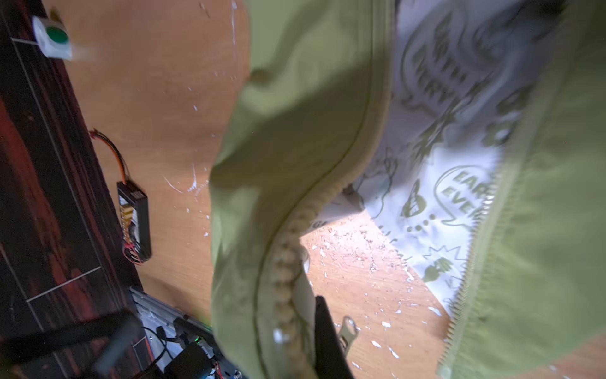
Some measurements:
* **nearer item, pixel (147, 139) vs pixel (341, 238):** pixel (341, 238)
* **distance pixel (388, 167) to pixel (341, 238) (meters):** 0.080
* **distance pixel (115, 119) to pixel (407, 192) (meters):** 0.471
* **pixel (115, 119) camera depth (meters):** 0.365
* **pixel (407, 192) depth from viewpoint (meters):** 0.160
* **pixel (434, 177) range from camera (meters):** 0.147
